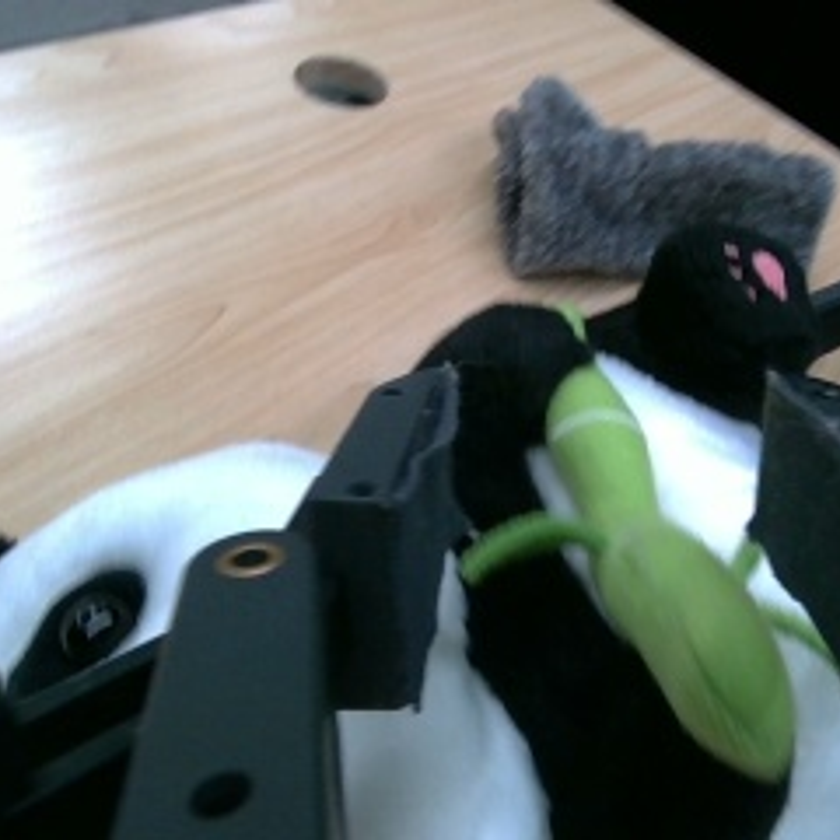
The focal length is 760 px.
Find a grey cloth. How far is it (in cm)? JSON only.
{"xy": [600, 190], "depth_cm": 33.0}
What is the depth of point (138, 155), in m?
0.330
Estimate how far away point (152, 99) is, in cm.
35.5
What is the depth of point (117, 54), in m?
0.369
